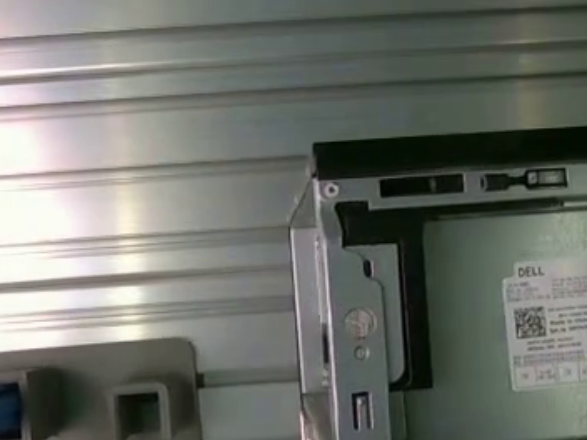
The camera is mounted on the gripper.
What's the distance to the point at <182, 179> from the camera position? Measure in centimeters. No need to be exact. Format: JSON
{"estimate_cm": 38}
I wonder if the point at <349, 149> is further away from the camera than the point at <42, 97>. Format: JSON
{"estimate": false}
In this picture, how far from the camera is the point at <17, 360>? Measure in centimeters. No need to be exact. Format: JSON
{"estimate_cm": 36}
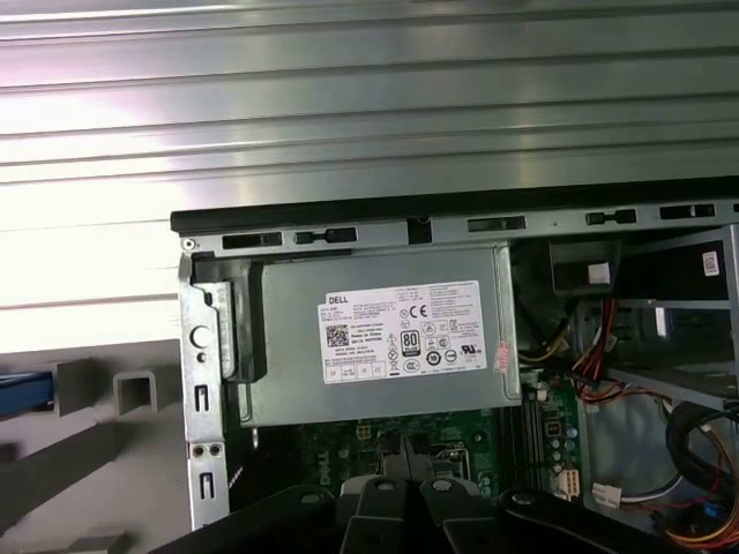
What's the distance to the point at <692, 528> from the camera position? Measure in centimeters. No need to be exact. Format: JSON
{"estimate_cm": 36}
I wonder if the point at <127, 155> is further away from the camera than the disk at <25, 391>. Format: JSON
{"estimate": true}
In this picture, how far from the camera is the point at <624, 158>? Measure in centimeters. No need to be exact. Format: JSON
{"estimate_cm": 38}
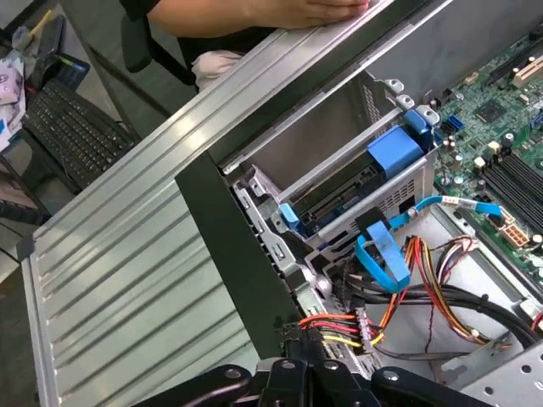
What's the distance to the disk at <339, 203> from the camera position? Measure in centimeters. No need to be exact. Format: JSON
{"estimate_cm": 24}
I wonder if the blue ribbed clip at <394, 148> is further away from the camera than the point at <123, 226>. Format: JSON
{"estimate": false}
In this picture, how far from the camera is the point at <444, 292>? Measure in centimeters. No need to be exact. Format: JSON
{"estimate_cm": 27}
